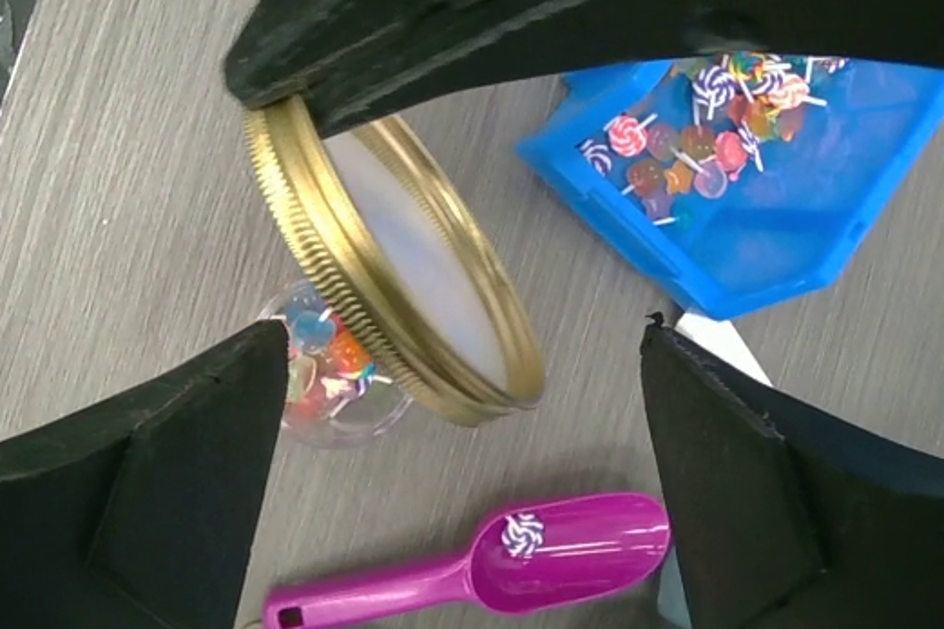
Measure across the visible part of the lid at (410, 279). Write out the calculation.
Physical size ≈ 6.3 cm
Opposite edges: (294, 96), (497, 416)
Apparent size = √((497 − 294)² + (416 − 96)²) = 379 px
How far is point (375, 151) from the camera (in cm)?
17.3
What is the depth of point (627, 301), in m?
0.447
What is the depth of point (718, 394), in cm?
10.5
